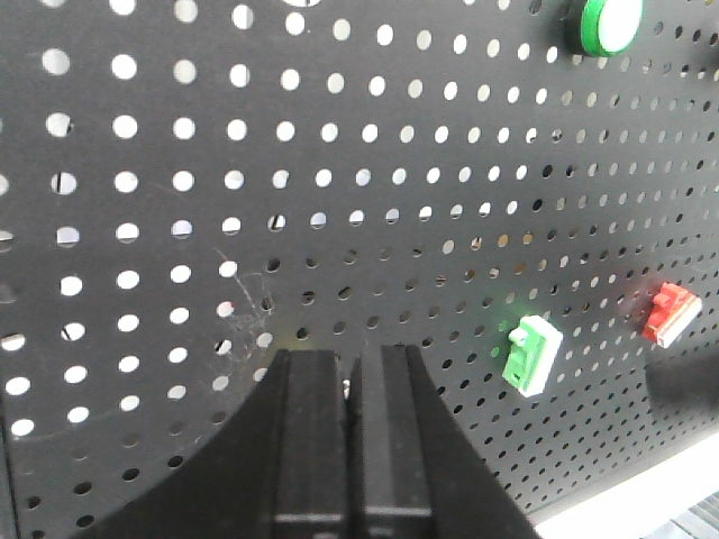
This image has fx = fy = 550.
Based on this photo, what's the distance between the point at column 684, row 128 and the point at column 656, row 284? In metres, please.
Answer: About 0.100 m, straight-line.
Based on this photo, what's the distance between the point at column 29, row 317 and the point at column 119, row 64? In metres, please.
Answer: About 0.079 m, straight-line.
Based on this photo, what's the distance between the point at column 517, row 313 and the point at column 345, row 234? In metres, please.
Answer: About 0.119 m, straight-line.
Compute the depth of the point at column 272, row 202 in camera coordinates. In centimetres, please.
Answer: Maybe 19.0 cm.
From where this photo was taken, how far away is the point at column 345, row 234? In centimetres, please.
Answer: Its depth is about 21.0 cm.
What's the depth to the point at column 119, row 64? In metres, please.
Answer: It's about 0.152 m away.
